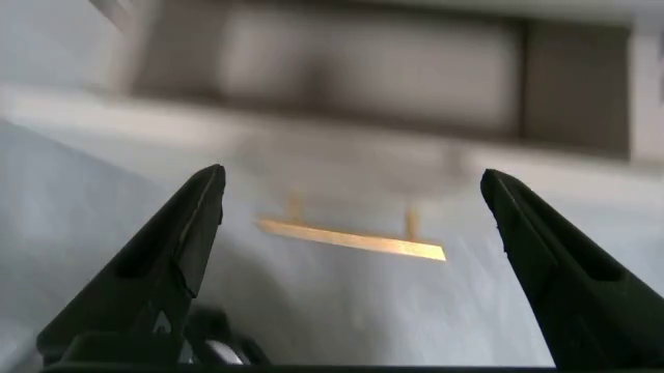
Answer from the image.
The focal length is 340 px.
### Is distance camera to pixel (501, 125) smaller than 20 inches?
A: No B: Yes
B

### Is distance camera to pixel (387, 105) smaller than 6 inches?
A: No B: Yes
A

### Is distance camera to pixel (325, 101) smaller than 32 inches?
A: Yes B: No
A

### Is distance camera to pixel (330, 57) smaller than 6 inches?
A: No B: Yes
A

### Is distance camera to pixel (432, 57) smaller than 6 inches?
A: Yes B: No
B

### Is distance camera to pixel (64, 233) smaller than 40 inches?
A: Yes B: No
A

